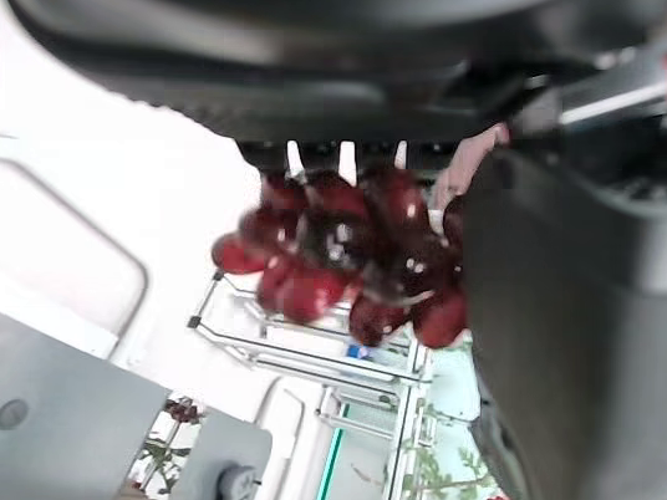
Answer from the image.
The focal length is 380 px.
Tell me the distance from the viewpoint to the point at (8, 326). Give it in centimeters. around 29.9 cm
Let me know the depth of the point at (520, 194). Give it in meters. around 0.064 m
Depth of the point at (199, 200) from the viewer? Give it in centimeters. around 101.8 cm
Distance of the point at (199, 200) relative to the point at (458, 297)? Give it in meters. around 0.998 m
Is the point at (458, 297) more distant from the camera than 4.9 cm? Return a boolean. true
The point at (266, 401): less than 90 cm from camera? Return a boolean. false
